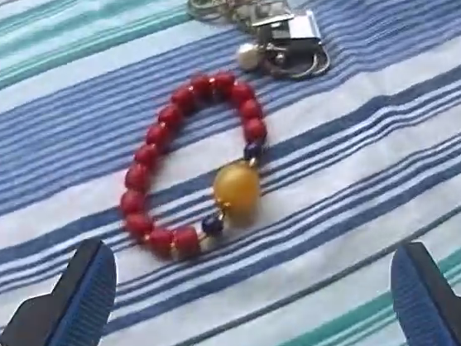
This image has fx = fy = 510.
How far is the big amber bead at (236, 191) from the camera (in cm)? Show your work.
Physical size ≈ 2.1 cm
Opposite edges: (236, 160), (236, 218)
Size in the image = 218 - 160 = 58 px
Depth = focal length * physical size / size in the image = 510 * 2.1 / 58 = 18.5 cm
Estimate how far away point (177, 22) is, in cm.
24.4
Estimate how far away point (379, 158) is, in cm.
19.8
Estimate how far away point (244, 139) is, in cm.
20.5
